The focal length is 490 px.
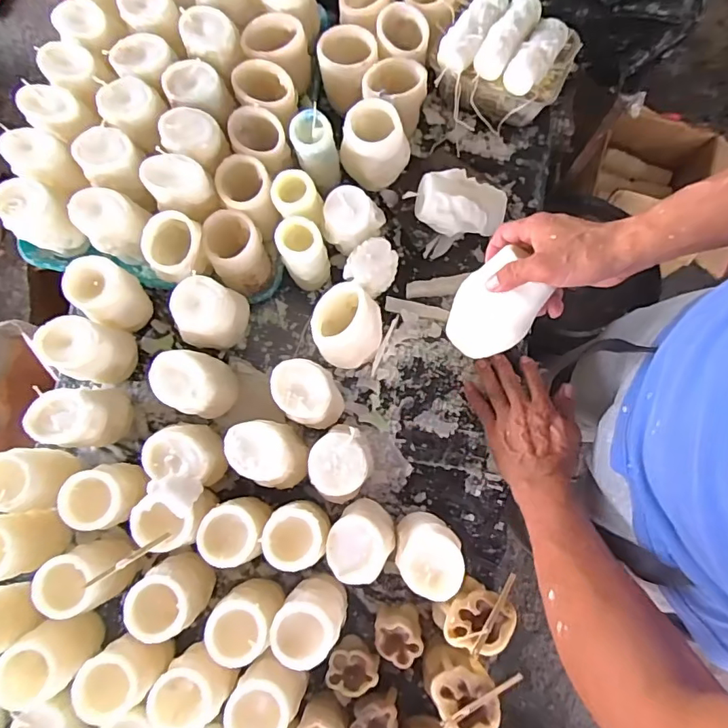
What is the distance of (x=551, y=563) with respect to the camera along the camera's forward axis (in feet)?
1.34

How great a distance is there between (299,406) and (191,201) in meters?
0.28

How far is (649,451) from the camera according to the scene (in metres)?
0.34

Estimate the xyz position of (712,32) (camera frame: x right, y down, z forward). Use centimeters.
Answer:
(102.7, -97.9, 145.1)

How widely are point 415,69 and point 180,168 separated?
1.000 feet

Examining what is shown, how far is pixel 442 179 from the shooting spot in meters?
0.59

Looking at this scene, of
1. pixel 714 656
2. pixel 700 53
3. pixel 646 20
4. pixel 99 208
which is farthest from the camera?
pixel 700 53

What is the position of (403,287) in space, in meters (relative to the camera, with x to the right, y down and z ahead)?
(0.051, -0.097, 0.626)

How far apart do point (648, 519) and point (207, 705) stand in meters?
0.43

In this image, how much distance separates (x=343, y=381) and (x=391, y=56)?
402 millimetres

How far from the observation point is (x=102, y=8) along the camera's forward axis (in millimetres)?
606

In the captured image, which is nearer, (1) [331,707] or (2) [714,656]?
(2) [714,656]

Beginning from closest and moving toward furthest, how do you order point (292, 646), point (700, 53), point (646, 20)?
point (292, 646) → point (646, 20) → point (700, 53)

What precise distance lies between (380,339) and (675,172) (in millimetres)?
1181

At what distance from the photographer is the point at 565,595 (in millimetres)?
374

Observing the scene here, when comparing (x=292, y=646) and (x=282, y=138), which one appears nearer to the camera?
(x=292, y=646)

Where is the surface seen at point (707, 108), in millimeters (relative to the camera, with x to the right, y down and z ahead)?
(983, -730, 1408)

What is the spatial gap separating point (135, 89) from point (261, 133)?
14.7 centimetres

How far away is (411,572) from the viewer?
477 mm

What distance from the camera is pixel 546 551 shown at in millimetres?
423

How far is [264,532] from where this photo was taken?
0.49 metres

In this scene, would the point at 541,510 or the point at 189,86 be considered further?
the point at 189,86

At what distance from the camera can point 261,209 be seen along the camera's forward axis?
1.893 ft
